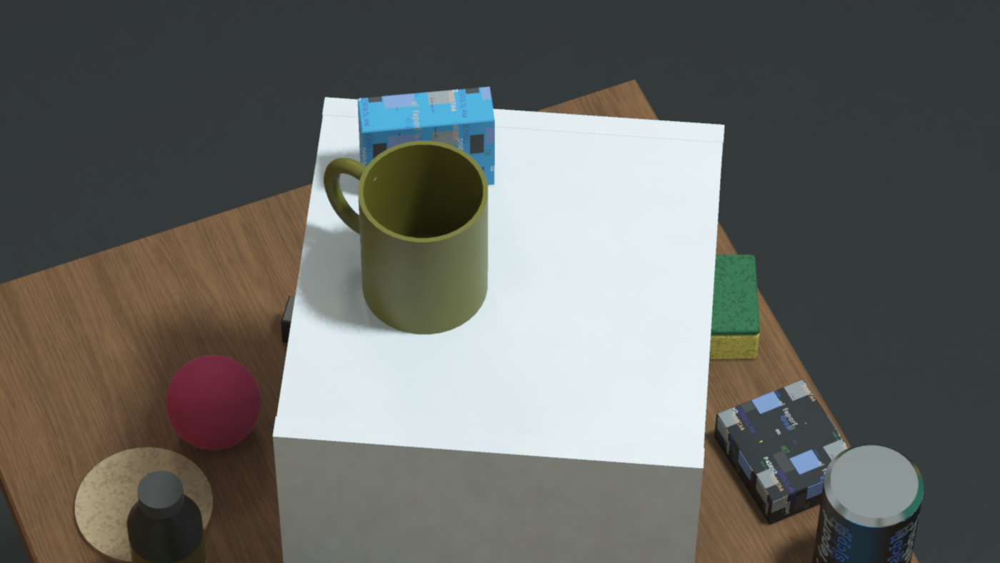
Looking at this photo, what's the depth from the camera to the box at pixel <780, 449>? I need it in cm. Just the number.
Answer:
241
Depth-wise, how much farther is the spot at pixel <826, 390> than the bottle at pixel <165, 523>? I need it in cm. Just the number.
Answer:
101
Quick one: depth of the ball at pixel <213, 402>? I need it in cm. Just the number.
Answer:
240
